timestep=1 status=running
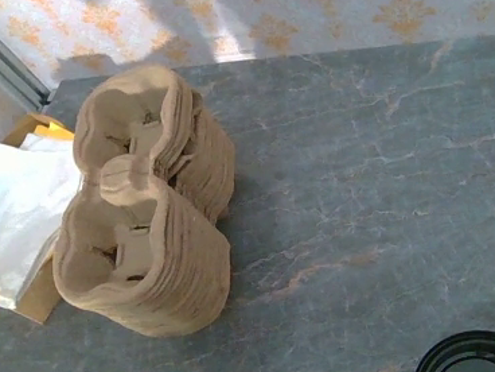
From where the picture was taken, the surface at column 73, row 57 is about 0.752 m away.
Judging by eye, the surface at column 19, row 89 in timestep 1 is 0.806 m from the camera.
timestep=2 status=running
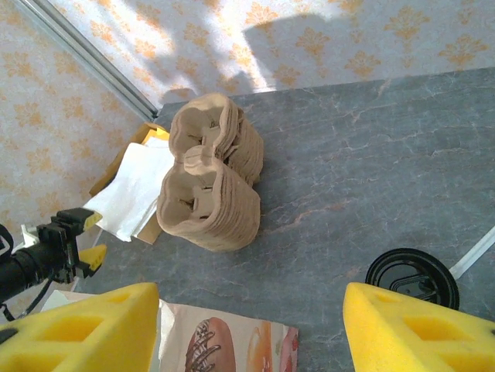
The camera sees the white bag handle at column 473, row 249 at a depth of 0.353 m.
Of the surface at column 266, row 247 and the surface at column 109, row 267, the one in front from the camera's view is the surface at column 266, row 247.
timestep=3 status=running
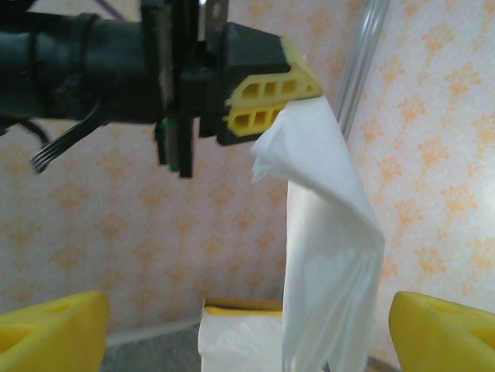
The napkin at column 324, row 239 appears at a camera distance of 0.150 m.
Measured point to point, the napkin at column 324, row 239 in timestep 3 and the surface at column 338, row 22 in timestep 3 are 0.624 m apart.
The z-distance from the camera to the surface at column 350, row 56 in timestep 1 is 0.599 m.
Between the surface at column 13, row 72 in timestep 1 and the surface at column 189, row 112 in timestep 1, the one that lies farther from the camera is the surface at column 13, row 72 in timestep 1.
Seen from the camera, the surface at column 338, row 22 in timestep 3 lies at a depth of 0.641 m.
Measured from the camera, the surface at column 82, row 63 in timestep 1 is 0.759 m away.
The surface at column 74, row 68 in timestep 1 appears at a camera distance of 0.771 m.
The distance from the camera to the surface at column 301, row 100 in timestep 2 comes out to 0.591 m.
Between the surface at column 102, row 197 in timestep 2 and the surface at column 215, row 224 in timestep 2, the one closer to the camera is the surface at column 215, row 224 in timestep 2.
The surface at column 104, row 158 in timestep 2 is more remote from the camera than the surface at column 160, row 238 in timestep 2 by 0.170 m.
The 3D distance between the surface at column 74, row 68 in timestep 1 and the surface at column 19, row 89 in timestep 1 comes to 0.109 m.
